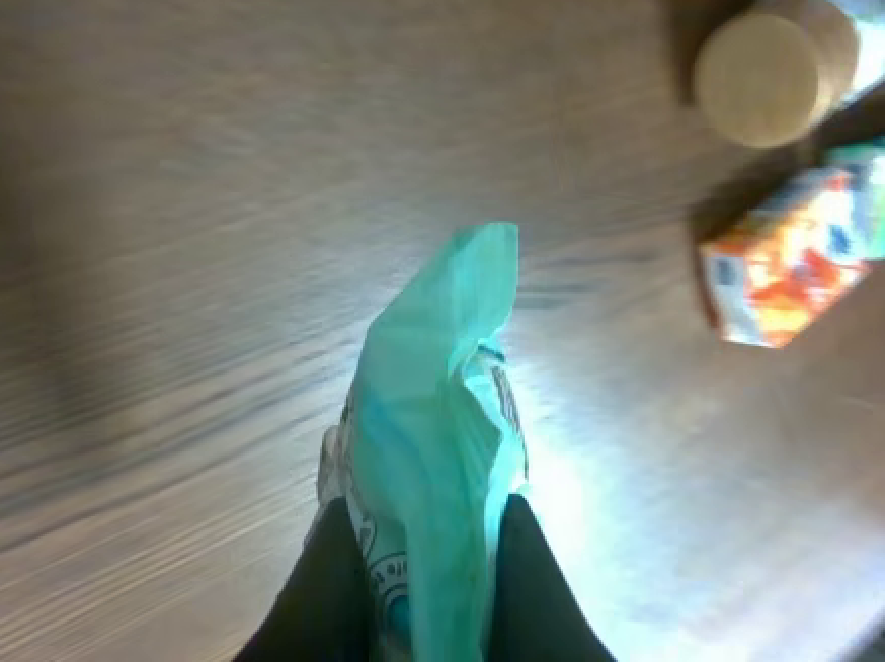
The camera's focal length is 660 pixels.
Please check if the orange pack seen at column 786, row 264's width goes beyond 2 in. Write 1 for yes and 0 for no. 1
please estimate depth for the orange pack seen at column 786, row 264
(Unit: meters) about 0.280 m
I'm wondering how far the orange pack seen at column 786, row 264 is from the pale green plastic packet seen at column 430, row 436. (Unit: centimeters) about 25.7 cm
